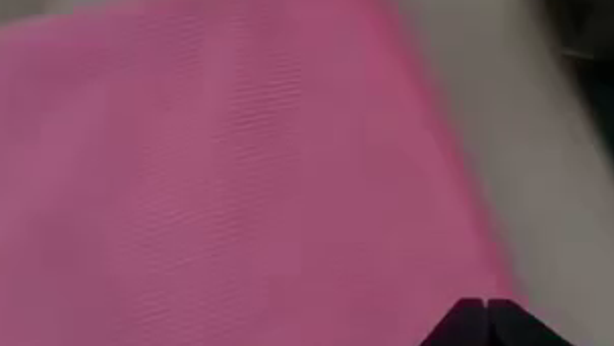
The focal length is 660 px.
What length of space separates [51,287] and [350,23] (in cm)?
11.2

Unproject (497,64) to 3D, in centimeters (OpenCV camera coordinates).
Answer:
(5.9, -3.4, 20.1)

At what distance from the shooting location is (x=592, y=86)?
0.192 metres

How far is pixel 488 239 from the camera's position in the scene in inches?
6.99

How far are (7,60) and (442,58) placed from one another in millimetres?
127

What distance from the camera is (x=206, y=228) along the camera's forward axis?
0.608 feet

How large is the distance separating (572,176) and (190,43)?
12.0cm

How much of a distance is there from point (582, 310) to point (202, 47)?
13.4cm

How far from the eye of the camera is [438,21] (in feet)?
0.685

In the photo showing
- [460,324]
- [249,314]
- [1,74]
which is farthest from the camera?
[1,74]

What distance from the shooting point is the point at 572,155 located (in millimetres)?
186

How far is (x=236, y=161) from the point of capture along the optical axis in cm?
19.3

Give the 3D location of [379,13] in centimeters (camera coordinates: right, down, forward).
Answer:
(2.3, -5.0, 21.0)

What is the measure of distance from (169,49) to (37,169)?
5.0cm

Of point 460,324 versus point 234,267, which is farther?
point 234,267

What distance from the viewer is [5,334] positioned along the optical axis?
17.8 cm

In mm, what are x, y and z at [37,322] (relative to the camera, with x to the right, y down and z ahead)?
(-67, 38, 179)

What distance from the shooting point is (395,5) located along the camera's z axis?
21.1cm

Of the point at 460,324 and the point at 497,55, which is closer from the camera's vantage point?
the point at 460,324

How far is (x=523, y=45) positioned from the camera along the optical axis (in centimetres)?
20.4

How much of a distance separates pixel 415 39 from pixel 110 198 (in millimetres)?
100

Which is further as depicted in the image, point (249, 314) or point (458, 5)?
point (458, 5)

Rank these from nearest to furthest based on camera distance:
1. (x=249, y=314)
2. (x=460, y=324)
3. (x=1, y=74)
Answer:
(x=460, y=324)
(x=249, y=314)
(x=1, y=74)
